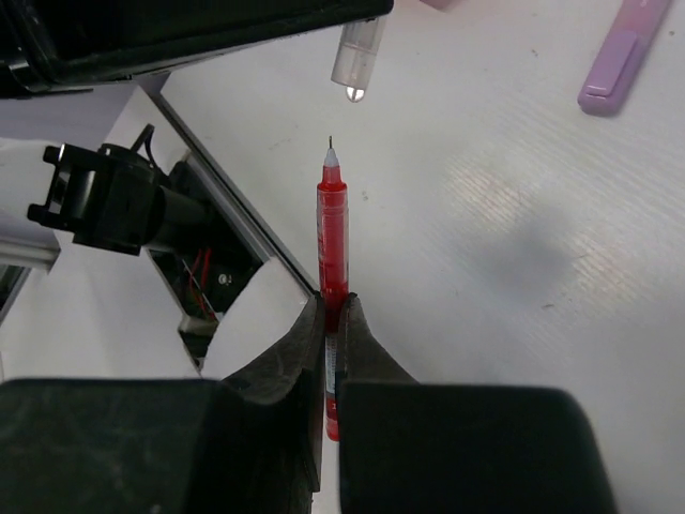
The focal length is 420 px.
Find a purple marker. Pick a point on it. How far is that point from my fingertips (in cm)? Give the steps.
Where the fingertips would meet: at (335, 308), depth ≈ 14.9 cm
Purple marker: at (614, 70), depth ≈ 24.7 cm
Forward = object depth - fingertip depth = 24.7 - 14.9 = 9.8 cm
Right of the fingertips ≈ 16.3 cm
Down from the fingertips ≈ -12.9 cm
Straight-line distance = √(forward² + right² + down²) = √(9.8² + 16.3² + (-12.9)²) = 23.0 cm
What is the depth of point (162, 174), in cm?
43.8
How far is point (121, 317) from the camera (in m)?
0.51
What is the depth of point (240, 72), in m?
0.48
